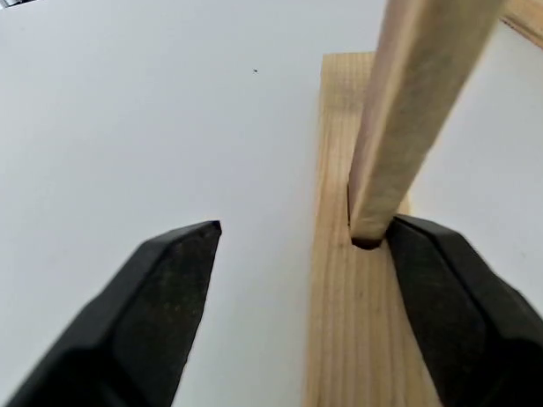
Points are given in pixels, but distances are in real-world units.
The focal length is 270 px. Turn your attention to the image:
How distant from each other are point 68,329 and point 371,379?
73 mm

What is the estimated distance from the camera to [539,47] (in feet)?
0.596

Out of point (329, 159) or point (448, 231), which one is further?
point (329, 159)

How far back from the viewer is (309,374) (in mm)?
75

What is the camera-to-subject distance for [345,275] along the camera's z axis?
0.086 meters

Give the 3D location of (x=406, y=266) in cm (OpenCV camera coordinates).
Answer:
(4.2, 2.0, 8.0)

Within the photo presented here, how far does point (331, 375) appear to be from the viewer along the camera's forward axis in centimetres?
7.2

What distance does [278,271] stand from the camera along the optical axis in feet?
0.348

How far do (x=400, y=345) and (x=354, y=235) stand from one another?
0.035 metres

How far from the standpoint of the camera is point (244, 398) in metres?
0.083

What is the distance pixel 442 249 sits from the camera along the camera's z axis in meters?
0.063

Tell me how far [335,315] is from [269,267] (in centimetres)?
3.5

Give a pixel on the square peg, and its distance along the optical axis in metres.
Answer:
(406, 122), 0.052 metres

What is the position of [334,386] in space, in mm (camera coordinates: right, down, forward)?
(17, 50, 70)

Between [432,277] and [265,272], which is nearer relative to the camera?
[432,277]

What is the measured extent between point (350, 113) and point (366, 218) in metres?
0.073

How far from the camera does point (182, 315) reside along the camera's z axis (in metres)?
0.070
